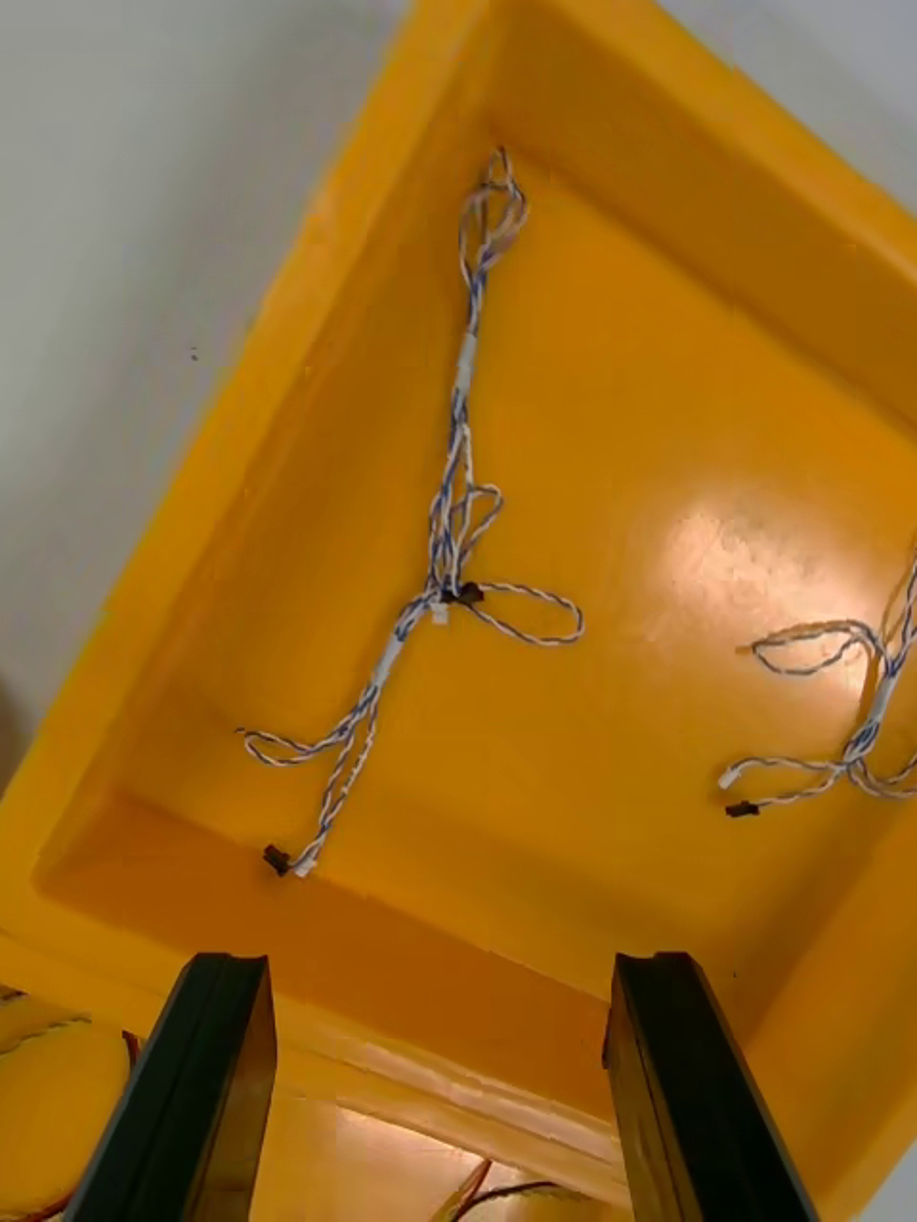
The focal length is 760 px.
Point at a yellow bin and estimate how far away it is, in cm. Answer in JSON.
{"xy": [698, 375], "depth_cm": 27.7}
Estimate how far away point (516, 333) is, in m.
0.265
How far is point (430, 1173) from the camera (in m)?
0.334
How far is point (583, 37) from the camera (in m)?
0.193
